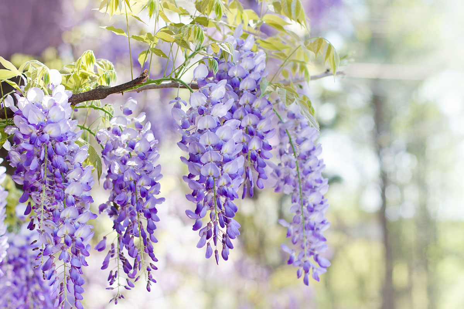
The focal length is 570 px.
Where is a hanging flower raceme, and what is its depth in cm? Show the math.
Position in the image: (131, 195)
Endpoints: (123, 296), (130, 99)
Apparent size = √((130 - 123)² + (296 - 99)²) = 197 px
Real size ≈ 19.5 cm
Depth = focal length · real size / apparent size = 570 · 19.5 / 197 = 56.4 cm
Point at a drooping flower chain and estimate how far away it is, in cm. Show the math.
Position in the image: (232, 129)
Endpoints: (217, 260), (239, 28)
Apparent size = √((239 - 217)² + (260 - 28)²) = 233 px
Real size ≈ 22.8 cm
Depth = focal length · real size / apparent size = 570 · 22.8 / 233 = 55.8 cm
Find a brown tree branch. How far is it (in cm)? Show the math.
Position in the image: (196, 86)
Endpoints: (125, 92), (343, 73)
Apparent size = √((343 - 125)² + (92 - 73)²) = 219 px
Real size ≈ 23.3 cm
Depth = focal length · real size / apparent size = 570 · 23.3 / 219 = 60.6 cm
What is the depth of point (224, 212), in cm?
54.0
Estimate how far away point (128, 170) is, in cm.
55.4
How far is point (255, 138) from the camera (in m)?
0.568
